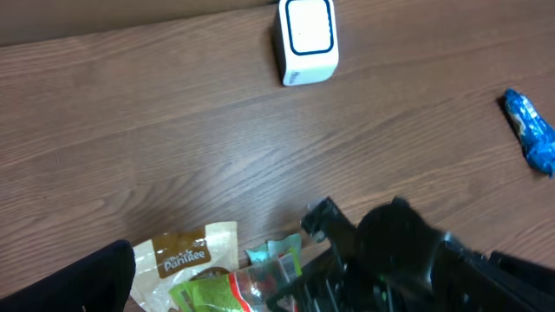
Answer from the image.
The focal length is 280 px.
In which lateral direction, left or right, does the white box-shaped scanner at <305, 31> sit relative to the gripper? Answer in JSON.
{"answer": "right"}

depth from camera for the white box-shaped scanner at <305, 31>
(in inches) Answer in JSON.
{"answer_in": 16.9}

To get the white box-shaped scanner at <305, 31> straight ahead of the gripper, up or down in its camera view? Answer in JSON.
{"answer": "up"}

